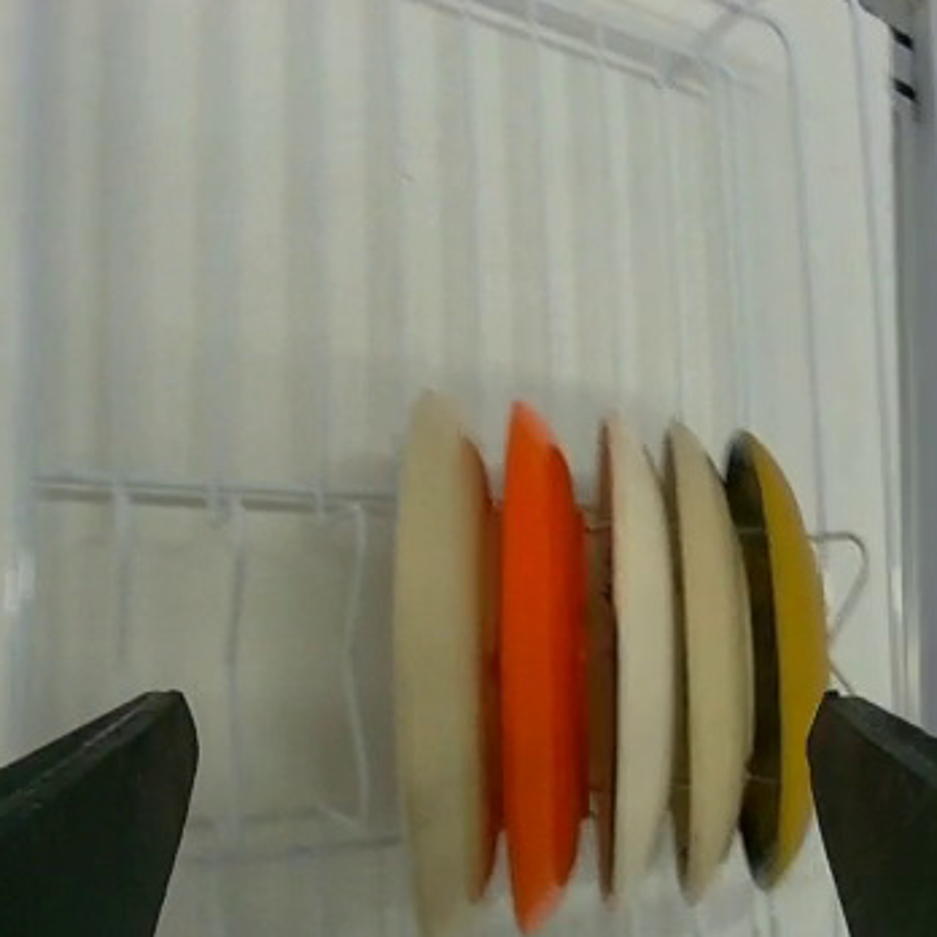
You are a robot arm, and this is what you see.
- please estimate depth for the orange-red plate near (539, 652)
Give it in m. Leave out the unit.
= 0.241
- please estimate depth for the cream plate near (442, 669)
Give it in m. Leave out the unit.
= 0.251
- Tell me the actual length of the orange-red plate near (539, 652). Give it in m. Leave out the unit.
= 0.126
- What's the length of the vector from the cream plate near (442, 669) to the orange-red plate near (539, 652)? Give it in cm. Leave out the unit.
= 2.5
